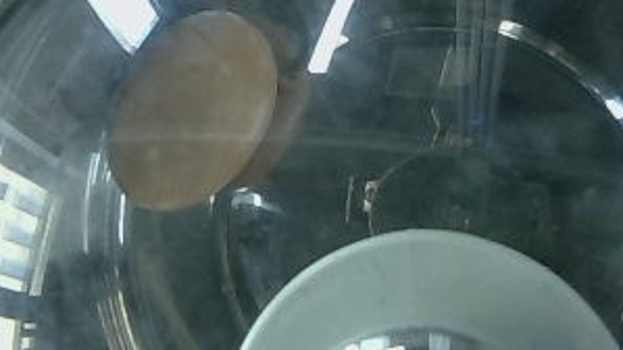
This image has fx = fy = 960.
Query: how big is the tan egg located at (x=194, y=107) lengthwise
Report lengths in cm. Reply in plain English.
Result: The length of the tan egg located at (x=194, y=107) is about 5.0 cm.
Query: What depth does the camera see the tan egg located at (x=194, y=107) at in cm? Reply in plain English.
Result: From the viewpoint of this photo, the tan egg located at (x=194, y=107) is 21.9 cm away.
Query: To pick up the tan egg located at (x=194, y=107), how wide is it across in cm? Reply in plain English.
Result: Measured across, the tan egg located at (x=194, y=107) comes to 3.3 cm.
